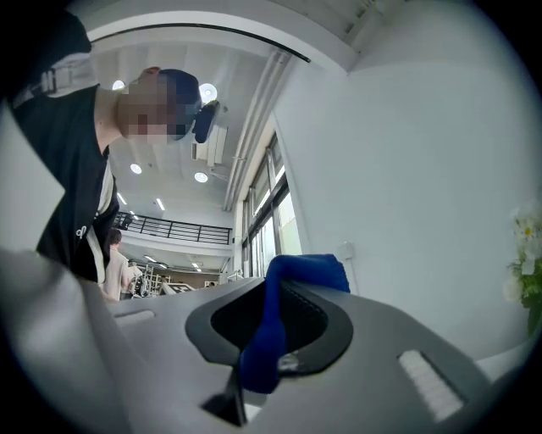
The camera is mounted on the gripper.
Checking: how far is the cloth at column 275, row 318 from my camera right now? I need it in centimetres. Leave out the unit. 9.3
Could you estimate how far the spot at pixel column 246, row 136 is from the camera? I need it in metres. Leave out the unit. 3.192
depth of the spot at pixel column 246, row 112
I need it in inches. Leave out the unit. 121.8
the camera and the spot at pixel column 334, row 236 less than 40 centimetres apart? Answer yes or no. No
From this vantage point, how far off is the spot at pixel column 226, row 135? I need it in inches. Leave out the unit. 140.3
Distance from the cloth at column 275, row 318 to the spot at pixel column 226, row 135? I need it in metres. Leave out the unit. 4.620
